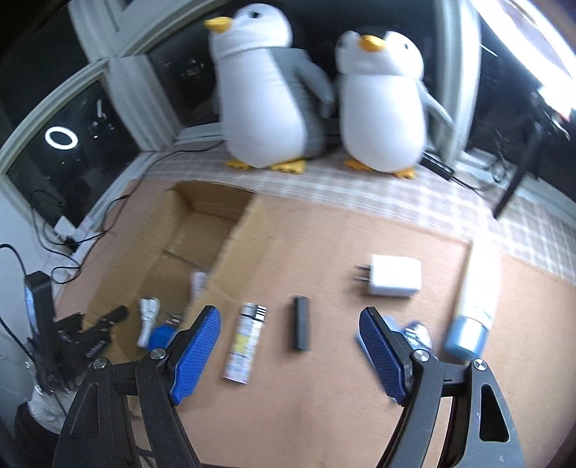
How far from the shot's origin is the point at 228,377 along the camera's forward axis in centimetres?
18.1

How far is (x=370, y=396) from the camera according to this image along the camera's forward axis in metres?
0.155

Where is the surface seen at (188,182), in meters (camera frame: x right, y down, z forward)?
(-0.140, -0.094, 0.277)

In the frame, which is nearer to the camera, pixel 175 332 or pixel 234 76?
pixel 175 332

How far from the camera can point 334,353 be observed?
18.5 centimetres

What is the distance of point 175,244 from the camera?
0.295 m

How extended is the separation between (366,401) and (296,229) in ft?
0.675

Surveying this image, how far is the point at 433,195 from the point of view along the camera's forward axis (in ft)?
0.838

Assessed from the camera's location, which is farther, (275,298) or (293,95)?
(293,95)

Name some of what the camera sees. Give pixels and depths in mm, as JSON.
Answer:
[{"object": "black bar", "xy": [301, 323], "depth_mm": 194}, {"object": "white plug charger", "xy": [392, 275], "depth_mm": 189}]

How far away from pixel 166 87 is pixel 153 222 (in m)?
0.459

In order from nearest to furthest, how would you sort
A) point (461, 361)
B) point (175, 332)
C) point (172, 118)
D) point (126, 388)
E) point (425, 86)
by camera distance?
point (126, 388) → point (461, 361) → point (175, 332) → point (425, 86) → point (172, 118)

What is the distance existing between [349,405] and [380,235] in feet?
0.596

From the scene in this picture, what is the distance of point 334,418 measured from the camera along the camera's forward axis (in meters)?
0.151

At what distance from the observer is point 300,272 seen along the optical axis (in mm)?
238

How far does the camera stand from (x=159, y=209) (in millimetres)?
281

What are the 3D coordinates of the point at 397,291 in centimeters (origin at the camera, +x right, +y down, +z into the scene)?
(10.1, 3.9, 18.8)

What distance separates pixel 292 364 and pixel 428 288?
155 mm
